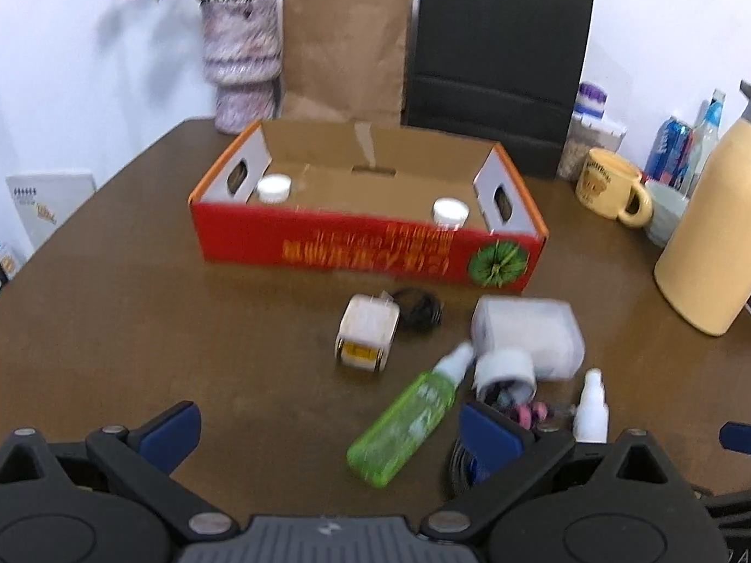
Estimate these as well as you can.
How long is the beige charger block seen at [366, 331] from one end to the other in metres?
=> 0.057 meters
Do you know how wide the beige charger block seen at [366, 331] is in metres?
=> 0.041 meters
ok so the open red cardboard box seen at [366, 245] and the beige charger block seen at [366, 331], which one is further away from the camera in this shot
=> the open red cardboard box
Guess how far the green spray bottle seen at [401, 431] is from the lens. I need it in metres.
=> 0.241 meters
What distance separates the white spray bottle seen at [589, 410] from the camera in metres?
=> 0.255 meters
